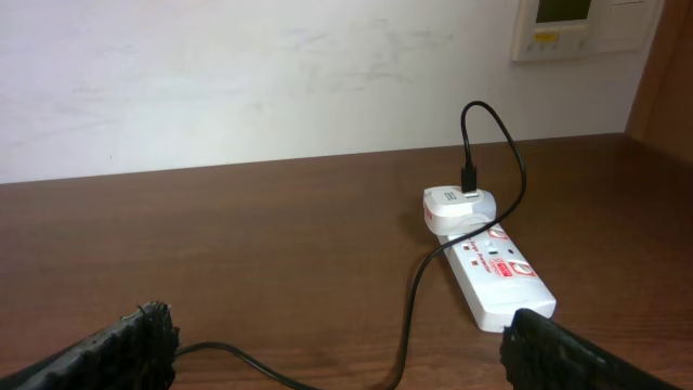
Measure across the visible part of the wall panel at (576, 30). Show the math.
True size ≈ 21.9 cm
Edge pixels: (514, 30), (649, 30)
Size in the image = 649 - 514 = 135 px
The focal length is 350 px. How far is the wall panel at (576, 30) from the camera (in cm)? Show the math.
Distance from the camera = focal length · true size / size in the image = 350 · 21.9 / 135 = 56.8 cm
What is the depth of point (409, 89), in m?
0.579
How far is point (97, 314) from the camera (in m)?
0.331
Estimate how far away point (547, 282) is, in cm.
33.2
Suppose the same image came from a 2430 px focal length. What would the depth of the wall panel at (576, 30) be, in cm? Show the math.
Distance from the camera = focal length · true size / size in the image = 2430 · 21.9 / 135 = 394.2 cm
